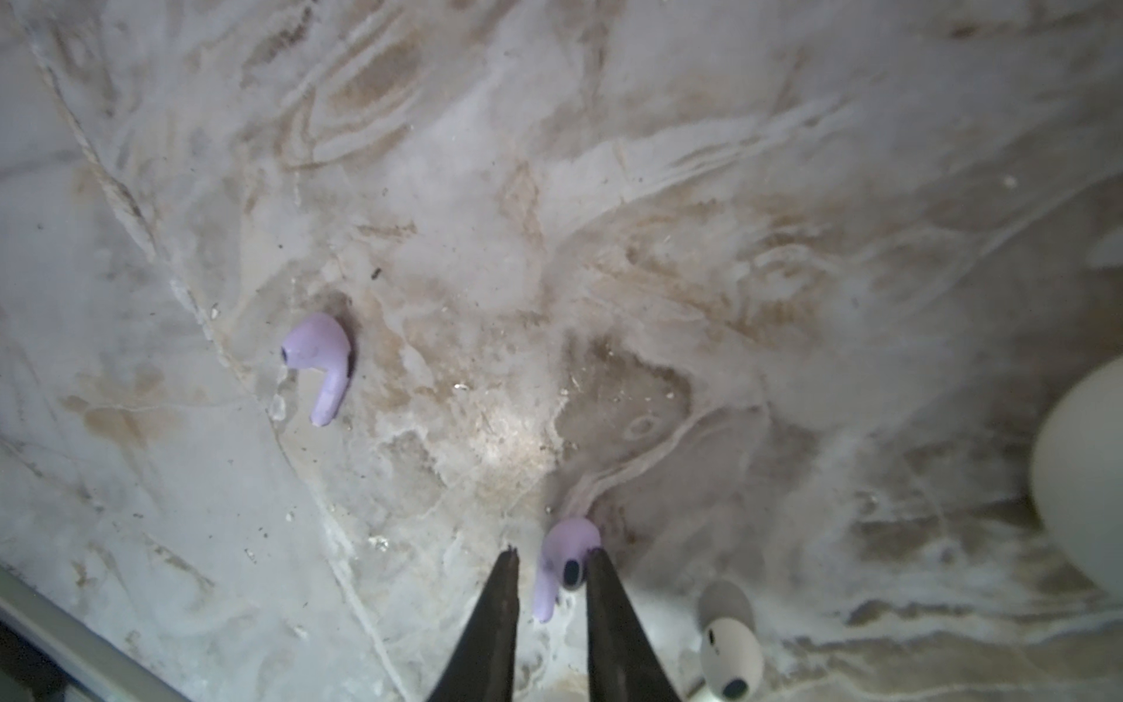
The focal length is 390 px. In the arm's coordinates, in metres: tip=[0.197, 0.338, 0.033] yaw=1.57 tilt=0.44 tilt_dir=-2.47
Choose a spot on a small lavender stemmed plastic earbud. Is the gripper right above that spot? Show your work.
Small lavender stemmed plastic earbud: at (571, 539)
Where the gripper would land: (561, 542)
Offset right in the picture ≈ 0.003 m
Offset up in the picture ≈ 0.001 m
Picture right, in the arm's axes = (cos(yaw), sin(yaw)) = (cos(1.57), sin(1.57)) = (0.001, 1.000)
Picture up, in the arm's axes = (-sin(yaw), cos(yaw)) = (-1.000, 0.001)
Move = offset right · picture right + offset up · picture up = 0.003 · (0.001, 1.000) + 0.001 · (-1.000, 0.001) = (-0.001, 0.003) m
Goal = tip + move = (0.197, 0.338) + (-0.001, 0.003) = (0.196, 0.341) m
Distance to move = √((-0.001)² + 0.003²) = 0.003 m
Lined up (within 0.02 m)? 0.003 < 0.02, so yes
